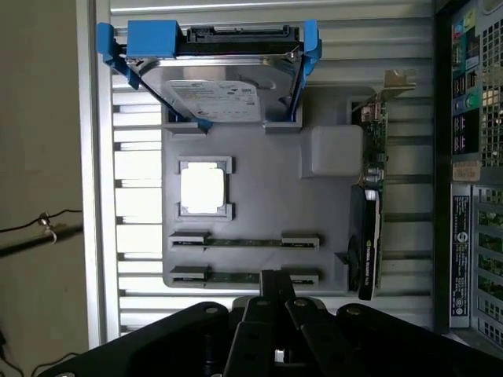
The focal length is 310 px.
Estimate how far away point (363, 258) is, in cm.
24.3
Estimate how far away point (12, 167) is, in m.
1.289
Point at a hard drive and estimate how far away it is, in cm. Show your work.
Position in the image: (212, 75)
Endpoints: (122, 74), (308, 74)
Span in pixels = 308 - 122 = 186 px
Physical span ≈ 11.1 cm
Distance from the camera = focal length · physical span / span in pixels = 310 · 11.1 / 186 = 18.5 cm
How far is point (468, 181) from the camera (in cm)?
27.2
